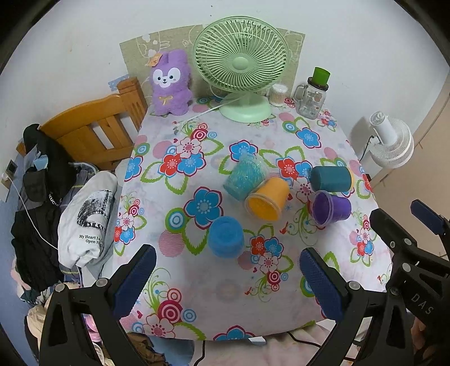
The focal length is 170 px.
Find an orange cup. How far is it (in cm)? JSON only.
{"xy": [274, 196], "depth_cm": 30.9}
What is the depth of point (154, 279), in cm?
30.1
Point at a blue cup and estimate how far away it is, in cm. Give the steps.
Position in the image: (225, 236)
Endpoints: (207, 237), (243, 237)
Size in the image = 243 - 207 = 36 px
Actual size ≈ 5.6 cm
Depth = focal length * actual size / size in the image = 170 * 5.6 / 36 = 26.4 cm
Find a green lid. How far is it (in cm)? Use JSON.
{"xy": [321, 75], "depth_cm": 36.9}
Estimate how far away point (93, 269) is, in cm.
42.7
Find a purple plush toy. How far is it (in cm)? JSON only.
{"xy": [169, 77], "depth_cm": 40.7}
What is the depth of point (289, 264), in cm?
31.6
